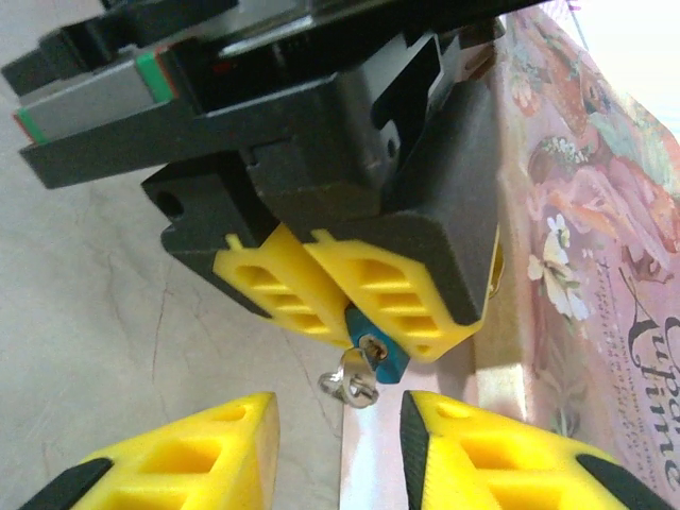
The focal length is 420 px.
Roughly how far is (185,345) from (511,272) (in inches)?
4.29

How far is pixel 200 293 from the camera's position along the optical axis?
0.153 m

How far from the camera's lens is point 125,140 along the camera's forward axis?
0.064 metres

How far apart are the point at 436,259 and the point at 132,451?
0.189 feet

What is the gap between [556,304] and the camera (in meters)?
0.125

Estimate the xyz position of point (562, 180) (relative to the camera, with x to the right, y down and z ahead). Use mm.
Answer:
(80, -27, 146)

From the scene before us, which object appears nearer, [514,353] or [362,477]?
[514,353]

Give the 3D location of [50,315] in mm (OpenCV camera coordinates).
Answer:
(-87, 18, 126)

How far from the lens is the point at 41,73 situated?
69 millimetres

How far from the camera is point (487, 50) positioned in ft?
0.458

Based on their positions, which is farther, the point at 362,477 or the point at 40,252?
the point at 362,477

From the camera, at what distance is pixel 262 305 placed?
102 mm

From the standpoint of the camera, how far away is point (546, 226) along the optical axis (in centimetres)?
13.3

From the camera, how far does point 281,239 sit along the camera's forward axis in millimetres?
82

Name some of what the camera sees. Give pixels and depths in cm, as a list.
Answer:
- padlock (380, 358): 10.3 cm

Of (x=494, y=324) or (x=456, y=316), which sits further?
(x=494, y=324)

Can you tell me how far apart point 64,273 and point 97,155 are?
8.0 cm

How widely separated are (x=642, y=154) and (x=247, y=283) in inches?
7.92
